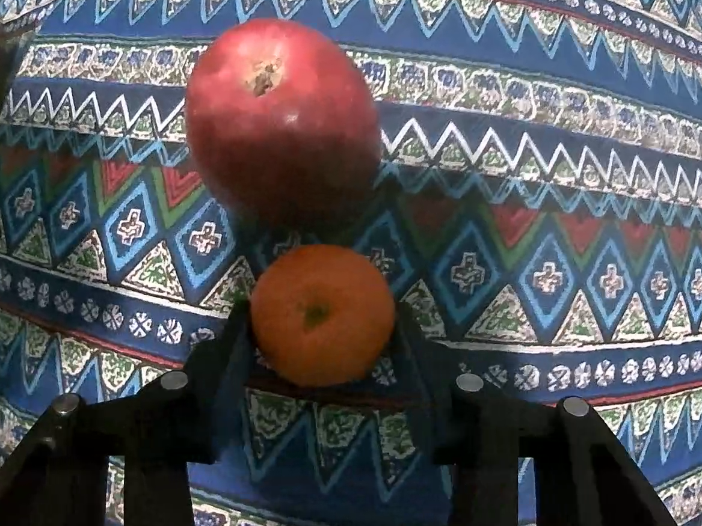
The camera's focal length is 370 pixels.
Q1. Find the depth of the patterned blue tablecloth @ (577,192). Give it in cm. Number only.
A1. 14.0

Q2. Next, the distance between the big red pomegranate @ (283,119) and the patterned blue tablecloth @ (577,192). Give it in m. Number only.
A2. 0.135

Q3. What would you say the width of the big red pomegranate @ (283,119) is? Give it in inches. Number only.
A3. 2.4

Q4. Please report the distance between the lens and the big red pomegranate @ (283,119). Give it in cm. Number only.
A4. 10.0

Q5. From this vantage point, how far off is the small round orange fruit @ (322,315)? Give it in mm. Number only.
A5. 94

